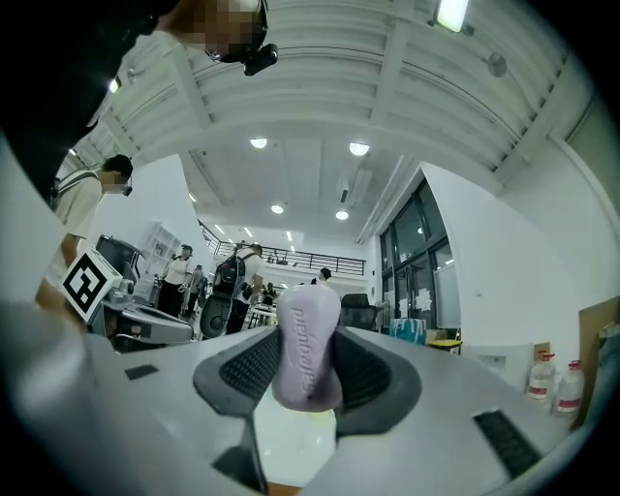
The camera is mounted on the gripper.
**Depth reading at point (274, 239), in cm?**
665 cm

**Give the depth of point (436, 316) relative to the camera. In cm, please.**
226 cm

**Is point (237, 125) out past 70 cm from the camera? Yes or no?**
yes

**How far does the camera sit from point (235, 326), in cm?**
138 cm

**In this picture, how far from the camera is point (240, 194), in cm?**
537 cm

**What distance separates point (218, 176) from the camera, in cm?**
462 cm

